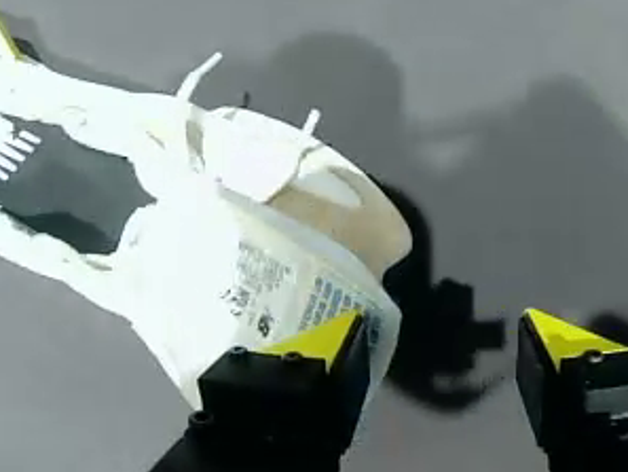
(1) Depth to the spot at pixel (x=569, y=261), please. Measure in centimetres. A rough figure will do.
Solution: 22 cm
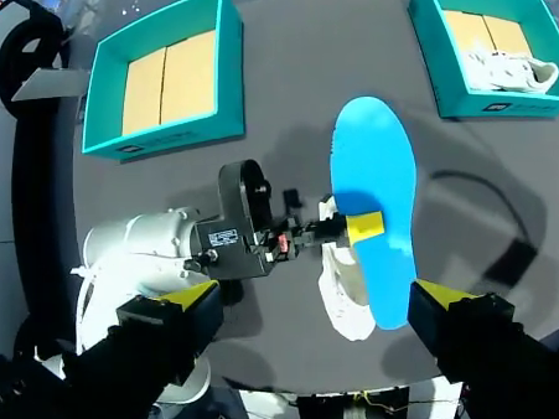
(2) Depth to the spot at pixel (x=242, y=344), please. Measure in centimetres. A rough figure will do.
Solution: 55 cm
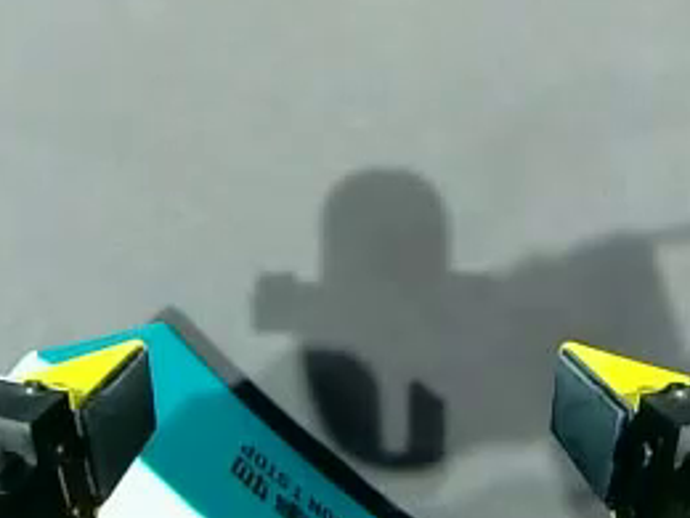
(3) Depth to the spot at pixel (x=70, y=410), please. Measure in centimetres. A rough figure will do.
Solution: 8 cm
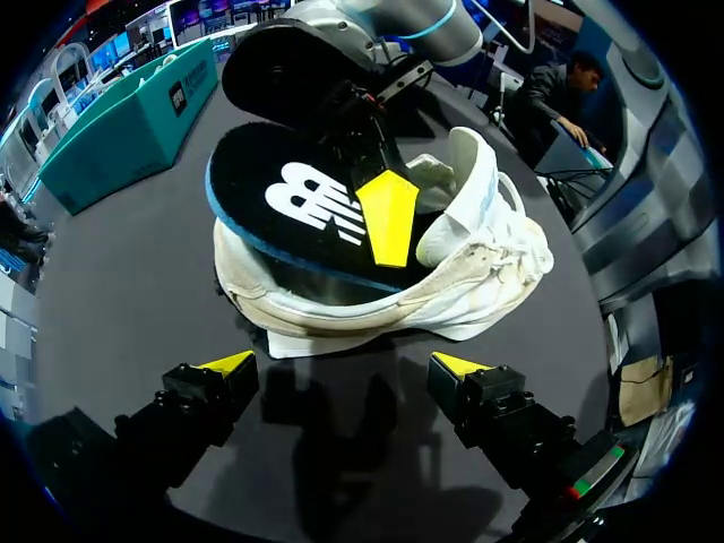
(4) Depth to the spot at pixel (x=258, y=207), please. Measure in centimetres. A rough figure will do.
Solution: 7 cm
